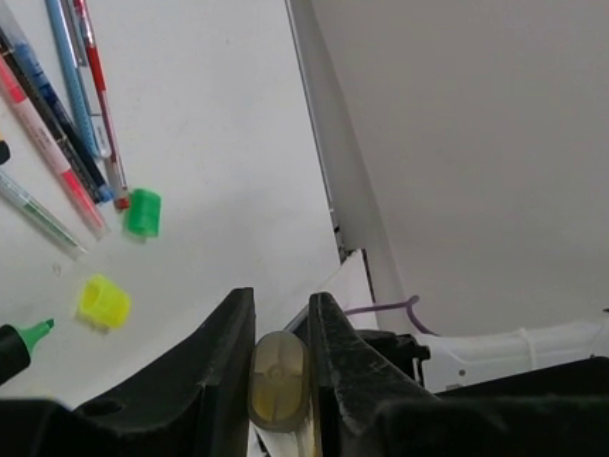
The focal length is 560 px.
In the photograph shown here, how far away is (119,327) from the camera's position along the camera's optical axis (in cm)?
38.4

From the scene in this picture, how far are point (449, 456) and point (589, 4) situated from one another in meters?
0.82

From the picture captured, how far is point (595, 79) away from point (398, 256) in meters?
0.36

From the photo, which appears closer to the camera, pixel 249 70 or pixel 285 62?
pixel 249 70

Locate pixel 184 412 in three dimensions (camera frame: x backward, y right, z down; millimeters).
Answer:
(-69, -15, 23)

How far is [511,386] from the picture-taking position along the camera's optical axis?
0.711ft

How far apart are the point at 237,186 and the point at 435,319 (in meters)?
0.46

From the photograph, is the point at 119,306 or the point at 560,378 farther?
the point at 119,306

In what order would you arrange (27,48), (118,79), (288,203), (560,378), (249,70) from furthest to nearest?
1. (288,203)
2. (249,70)
3. (118,79)
4. (27,48)
5. (560,378)

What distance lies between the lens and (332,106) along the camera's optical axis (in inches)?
32.66

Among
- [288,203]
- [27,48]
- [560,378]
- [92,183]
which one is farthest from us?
[288,203]

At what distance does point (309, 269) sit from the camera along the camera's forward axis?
0.69 m

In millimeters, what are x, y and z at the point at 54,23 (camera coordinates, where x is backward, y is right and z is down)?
(-362, -163, -134)

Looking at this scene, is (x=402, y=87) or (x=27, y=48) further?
(x=402, y=87)

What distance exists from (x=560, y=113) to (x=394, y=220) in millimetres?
272

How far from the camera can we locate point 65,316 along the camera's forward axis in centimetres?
34.4

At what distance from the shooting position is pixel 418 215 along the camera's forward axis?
0.84 meters

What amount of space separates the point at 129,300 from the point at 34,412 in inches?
14.46

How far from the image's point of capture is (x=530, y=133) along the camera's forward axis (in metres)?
0.77

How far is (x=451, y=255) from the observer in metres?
0.84

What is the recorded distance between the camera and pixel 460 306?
2.817ft

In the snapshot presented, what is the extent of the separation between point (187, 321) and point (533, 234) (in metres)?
0.55

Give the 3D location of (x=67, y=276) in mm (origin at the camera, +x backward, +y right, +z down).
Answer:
(-349, -150, 31)
